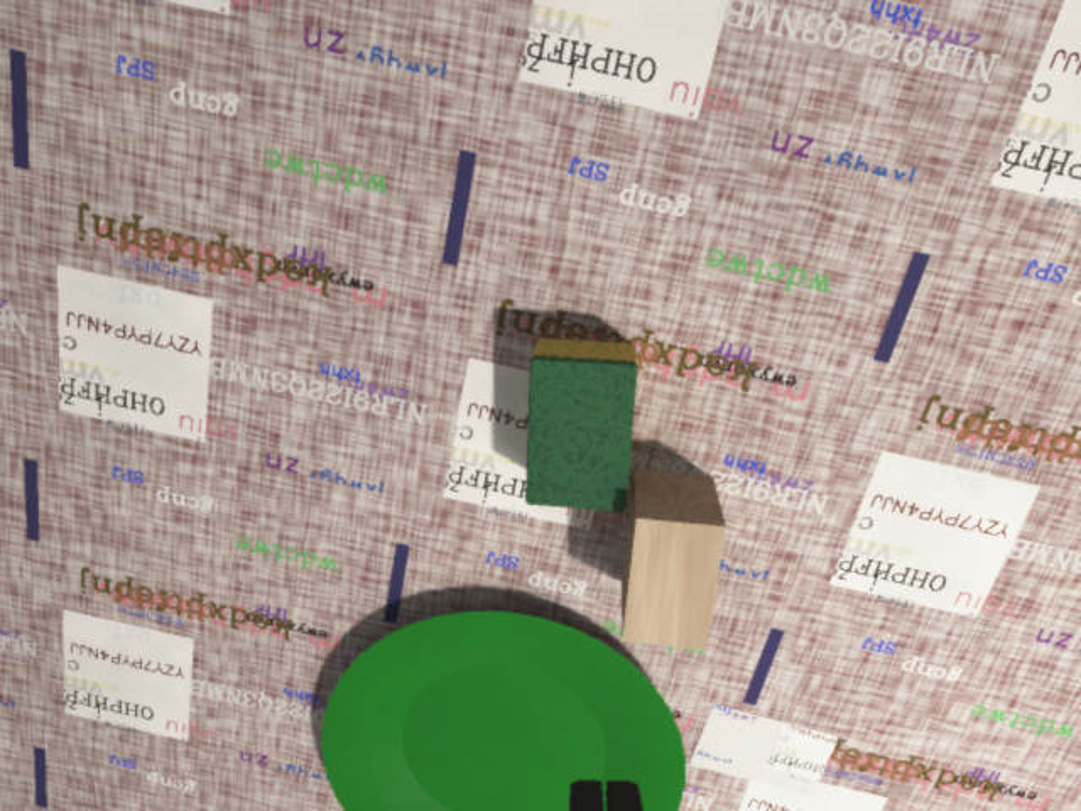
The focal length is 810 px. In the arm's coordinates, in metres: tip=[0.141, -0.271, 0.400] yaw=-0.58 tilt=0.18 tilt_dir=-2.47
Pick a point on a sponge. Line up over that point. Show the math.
Sponge: pixel (580, 424)
Spot straight below the gripper: (611, 339)
Error right in the image: about -0.015 m
Error up in the image: about -0.036 m
Image right, in the arm's axes = (cos(yaw), sin(yaw)) = (cos(-0.58), sin(-0.58)) = (0.836, -0.548)
Image up, in the arm's axes = (-sin(yaw), cos(yaw)) = (0.548, 0.836)
Move = error right * image right + error up * image up = -0.015 * (0.836, -0.548) + (-0.036) * (0.548, 0.836) = (-0.032, -0.022) m
New position = tip + move = (0.141, -0.271) + (-0.032, -0.022) = (0.109, -0.293) m
Distance to move = sqrt((-0.032)^2 + (-0.022)^2) = 0.039 m
Lined up already (within 0.02 m)? 0.039 >= 0.02, so no
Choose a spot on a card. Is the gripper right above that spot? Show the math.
Card: pixel (762, 749)
Spot straight below the gripper: (611, 339)
Error right in the image: about 0.111 m
Error up in the image: about -0.284 m
Image right, in the arm's axes = (cos(yaw), sin(yaw)) = (cos(-0.58), sin(-0.58)) = (0.836, -0.548)
Image up, in the arm's axes = (-sin(yaw), cos(yaw)) = (0.548, 0.836)
Move = error right * image right + error up * image up = 0.111 * (0.836, -0.548) + (-0.284) * (0.548, 0.836) = (-0.063, -0.298) m
New position = tip + move = (0.141, -0.271) + (-0.063, -0.298) = (0.078, -0.569) m
Distance to move = sqrt((-0.063)^2 + (-0.298)^2) = 0.305 m
Lined up (within 0.02 m)? 0.305 >= 0.02, so no
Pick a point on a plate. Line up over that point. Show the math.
Plate: pixel (495, 720)
Spot straight below the gripper: (611, 339)
Error right in the image: about -0.070 m
Error up in the image: about -0.271 m
Image right, in the arm's axes = (cos(yaw), sin(yaw)) = (cos(-0.58), sin(-0.58)) = (0.836, -0.548)
Image up, in the arm's axes = (-sin(yaw), cos(yaw)) = (0.548, 0.836)
Move = error right * image right + error up * image up = -0.070 * (0.836, -0.548) + (-0.271) * (0.548, 0.836) = (-0.207, -0.188) m
New position = tip + move = (0.141, -0.271) + (-0.207, -0.188) = (-0.066, -0.459) m
Distance to move = sqrt((-0.207)^2 + (-0.188)^2) = 0.280 m
Lined up already (within 0.02 m)? 0.280 >= 0.02, so no
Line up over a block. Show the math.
Block: pixel (671, 560)
Spot straight below the gripper: (611, 339)
Error right in the image: about 0.036 m
Error up in the image: about -0.104 m
Image right, in the arm's axes = (cos(yaw), sin(yaw)) = (cos(-0.58), sin(-0.58)) = (0.836, -0.548)
Image up, in the arm's axes = (-sin(yaw), cos(yaw)) = (0.548, 0.836)
Move = error right * image right + error up * image up = 0.036 * (0.836, -0.548) + (-0.104) * (0.548, 0.836) = (-0.027, -0.107) m
New position = tip + move = (0.141, -0.271) + (-0.027, -0.107) = (0.114, -0.378) m
Distance to move = sqrt((-0.027)^2 + (-0.107)^2) = 0.110 m
Lined up already (within 0.02 m)? 0.110 >= 0.02, so no
